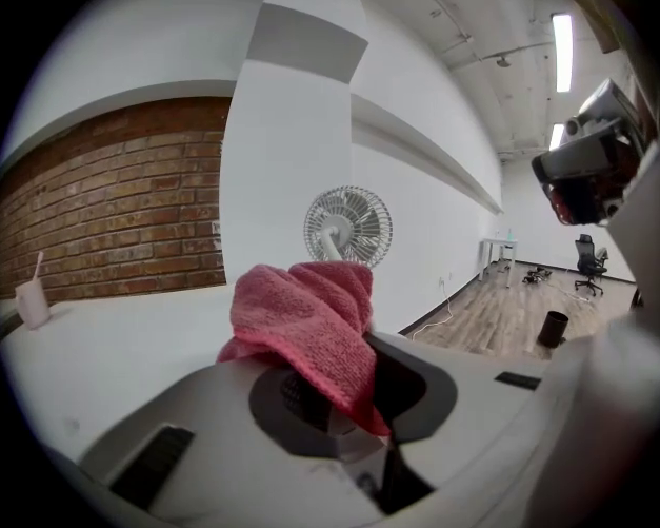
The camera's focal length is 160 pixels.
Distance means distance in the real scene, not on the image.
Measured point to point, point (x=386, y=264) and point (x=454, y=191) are 117.6cm apart.
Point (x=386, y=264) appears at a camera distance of 91.2cm.
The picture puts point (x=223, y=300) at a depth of 30.0cm.
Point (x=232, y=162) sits 34.0cm from the camera.
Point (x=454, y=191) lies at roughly 121.4cm from the camera.
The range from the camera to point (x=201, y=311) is 25.2cm.
